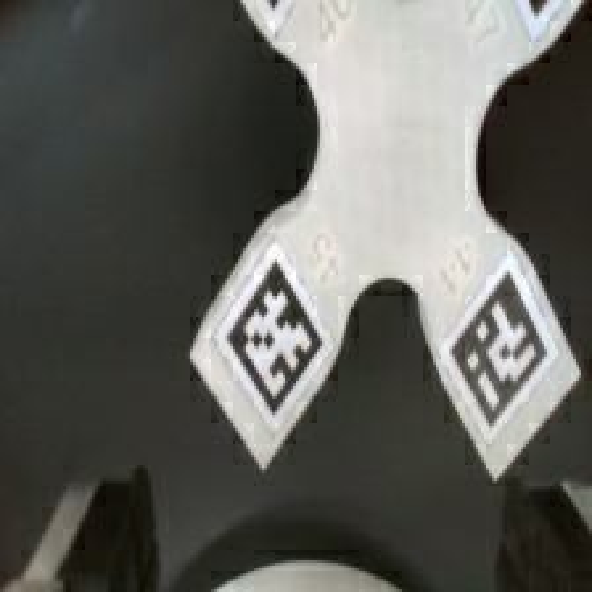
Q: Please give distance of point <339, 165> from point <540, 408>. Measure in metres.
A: About 0.074 metres apart.
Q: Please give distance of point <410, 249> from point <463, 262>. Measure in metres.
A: About 0.015 metres apart.
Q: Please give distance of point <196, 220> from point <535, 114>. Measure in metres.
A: About 0.118 metres apart.
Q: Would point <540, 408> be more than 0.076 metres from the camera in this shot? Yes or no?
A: yes
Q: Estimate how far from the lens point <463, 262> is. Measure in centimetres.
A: Looks like 11.6 centimetres.
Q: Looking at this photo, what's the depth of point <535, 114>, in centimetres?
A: Close to 14.1 centimetres.
